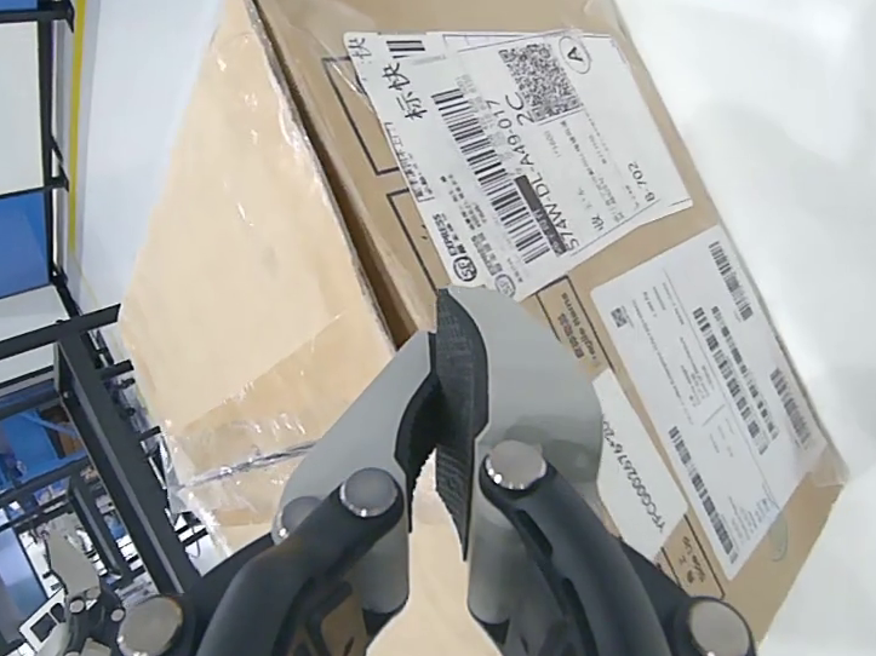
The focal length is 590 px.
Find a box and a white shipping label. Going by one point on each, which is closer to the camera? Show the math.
Box: pixel (383, 136), depth ≈ 15.3 cm
White shipping label: pixel (716, 384), depth ≈ 20.5 cm
Compare the depths: 15.3 < 20.5
Closer: box
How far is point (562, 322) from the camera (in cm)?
17.1
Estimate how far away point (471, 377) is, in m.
0.10
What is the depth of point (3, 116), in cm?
271.5
